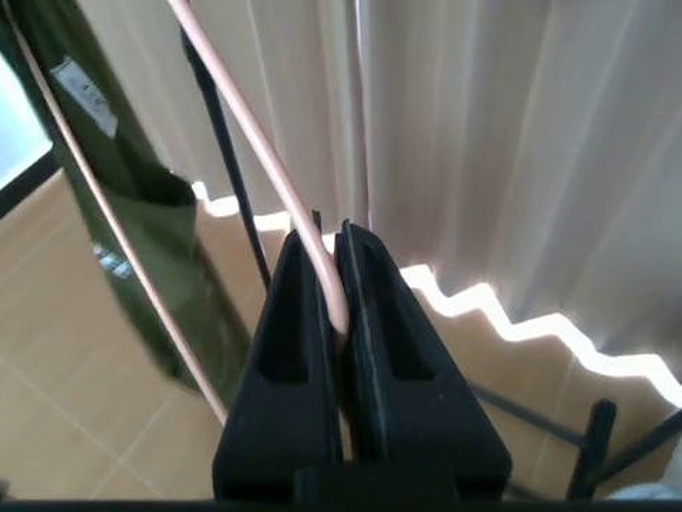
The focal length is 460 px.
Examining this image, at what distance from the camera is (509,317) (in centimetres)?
110.5

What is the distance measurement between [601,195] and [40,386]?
4.527 ft

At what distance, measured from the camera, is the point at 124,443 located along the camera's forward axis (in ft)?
3.48

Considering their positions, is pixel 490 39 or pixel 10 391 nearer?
pixel 490 39

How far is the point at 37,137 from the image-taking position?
5.356 ft

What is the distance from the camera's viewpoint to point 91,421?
109.7cm

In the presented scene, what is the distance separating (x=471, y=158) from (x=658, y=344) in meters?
0.63

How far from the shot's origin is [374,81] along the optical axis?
77.3 cm

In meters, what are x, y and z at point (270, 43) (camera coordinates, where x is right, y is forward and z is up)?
(-0.122, 0.787, 0.370)

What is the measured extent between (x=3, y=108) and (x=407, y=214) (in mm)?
1449

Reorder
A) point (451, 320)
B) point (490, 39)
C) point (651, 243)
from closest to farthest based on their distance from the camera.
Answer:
point (490, 39)
point (651, 243)
point (451, 320)

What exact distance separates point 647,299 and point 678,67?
1.744 feet

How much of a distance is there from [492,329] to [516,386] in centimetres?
13.8

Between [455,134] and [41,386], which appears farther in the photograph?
[41,386]

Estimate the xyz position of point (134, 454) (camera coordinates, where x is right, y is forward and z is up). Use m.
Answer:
(-0.492, 1.043, -0.473)

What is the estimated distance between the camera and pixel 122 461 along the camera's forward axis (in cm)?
103.8

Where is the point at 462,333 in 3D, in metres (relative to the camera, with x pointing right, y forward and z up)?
(0.279, 1.091, -0.179)

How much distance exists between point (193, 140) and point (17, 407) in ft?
2.81

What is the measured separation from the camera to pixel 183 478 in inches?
39.43

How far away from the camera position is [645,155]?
719mm

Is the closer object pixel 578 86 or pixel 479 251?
pixel 578 86

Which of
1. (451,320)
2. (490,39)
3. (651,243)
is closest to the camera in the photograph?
(490,39)

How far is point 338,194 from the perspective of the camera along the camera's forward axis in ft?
3.60
